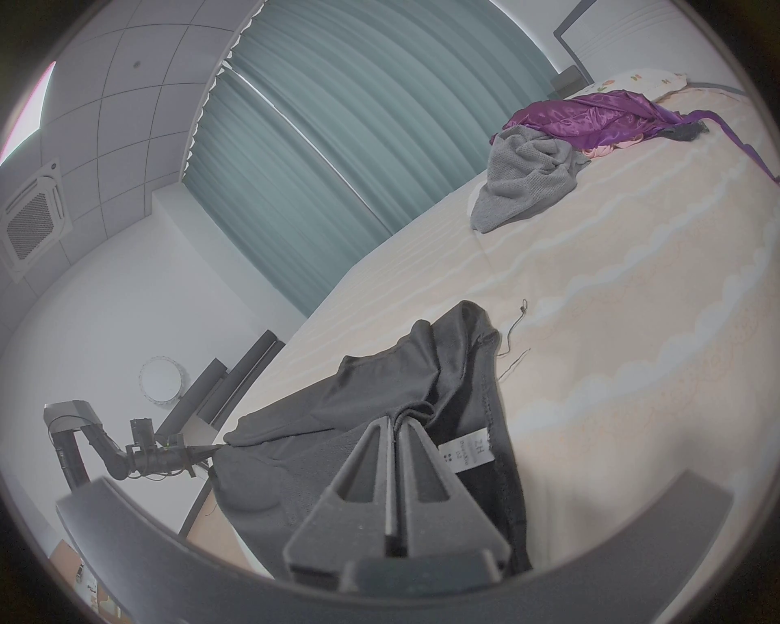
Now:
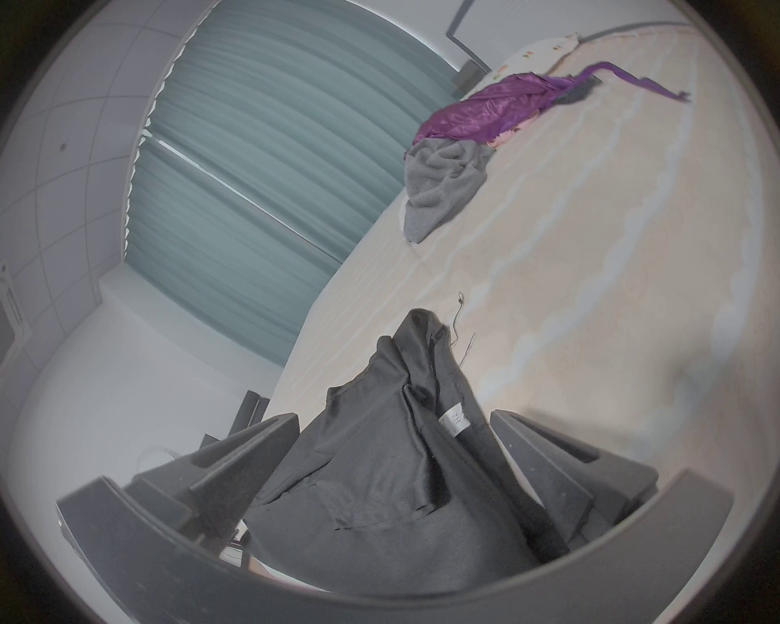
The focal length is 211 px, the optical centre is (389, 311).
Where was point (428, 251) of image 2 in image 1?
[494, 244]
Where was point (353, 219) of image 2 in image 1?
[415, 194]
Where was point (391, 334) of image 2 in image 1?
[431, 321]
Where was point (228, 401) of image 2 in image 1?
[247, 334]
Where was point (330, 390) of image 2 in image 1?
[347, 358]
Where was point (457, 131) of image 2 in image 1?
[555, 128]
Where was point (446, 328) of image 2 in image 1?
[498, 335]
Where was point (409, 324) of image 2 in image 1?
[456, 315]
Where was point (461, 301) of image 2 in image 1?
[523, 310]
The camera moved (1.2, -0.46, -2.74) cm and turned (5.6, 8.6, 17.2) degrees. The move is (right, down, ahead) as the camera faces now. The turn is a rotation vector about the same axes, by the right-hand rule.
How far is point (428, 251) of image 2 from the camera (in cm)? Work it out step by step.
Same point in image 1: (494, 244)
Lens distortion: too large to triangulate
Depth ≈ 31.2 cm
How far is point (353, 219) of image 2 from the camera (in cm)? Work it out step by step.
Same point in image 1: (415, 194)
Lens distortion: too large to triangulate
Depth ≈ 153.4 cm
